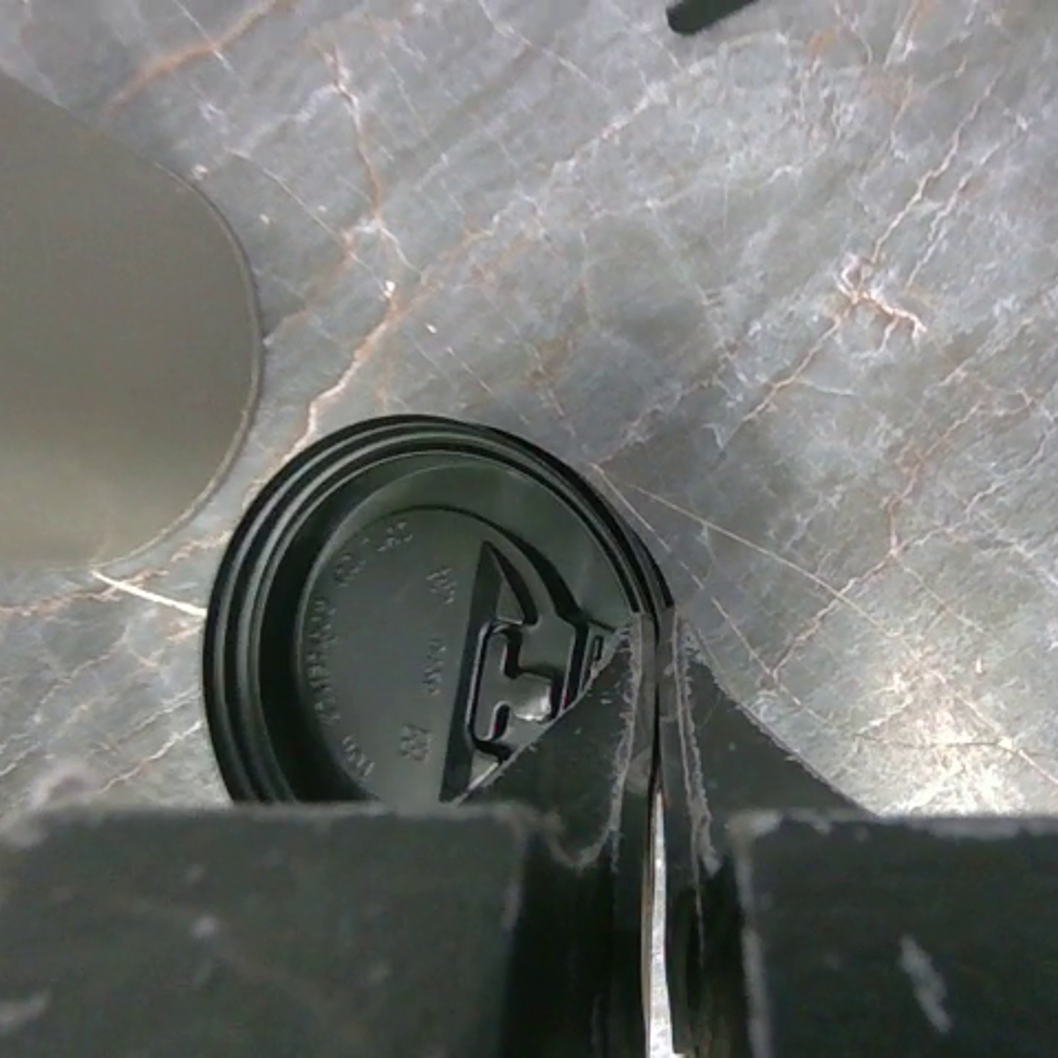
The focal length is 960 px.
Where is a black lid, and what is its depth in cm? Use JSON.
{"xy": [437, 574], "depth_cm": 18.2}
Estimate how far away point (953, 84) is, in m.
0.206
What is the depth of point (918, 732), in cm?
20.3
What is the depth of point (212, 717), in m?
0.184
